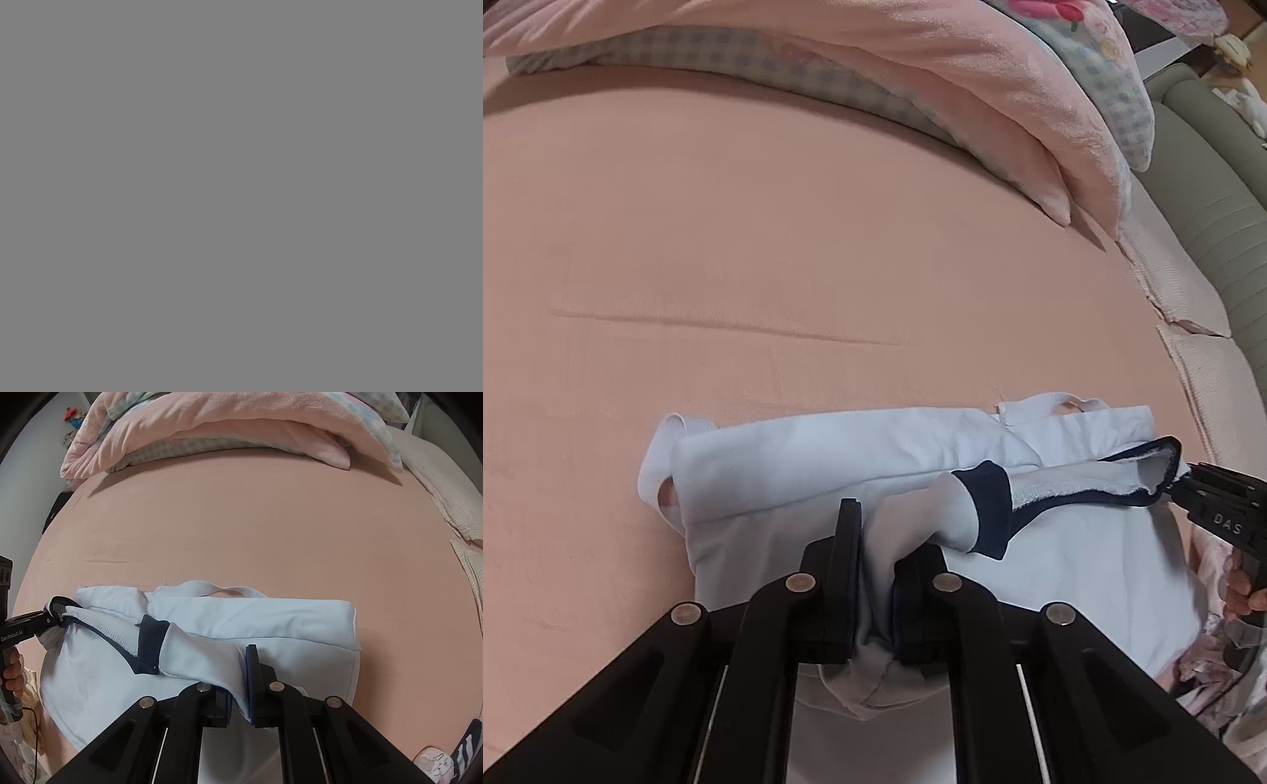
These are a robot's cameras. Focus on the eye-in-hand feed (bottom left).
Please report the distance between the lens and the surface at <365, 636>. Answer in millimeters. Around 133 mm
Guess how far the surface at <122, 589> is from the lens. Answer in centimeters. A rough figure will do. Around 19 cm
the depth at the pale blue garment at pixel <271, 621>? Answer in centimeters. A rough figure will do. Around 13 cm
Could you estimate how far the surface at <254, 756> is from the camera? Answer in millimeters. Around 101 mm
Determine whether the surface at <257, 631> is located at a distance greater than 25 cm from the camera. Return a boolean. False
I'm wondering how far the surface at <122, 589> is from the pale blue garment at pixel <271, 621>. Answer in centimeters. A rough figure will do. Around 18 cm
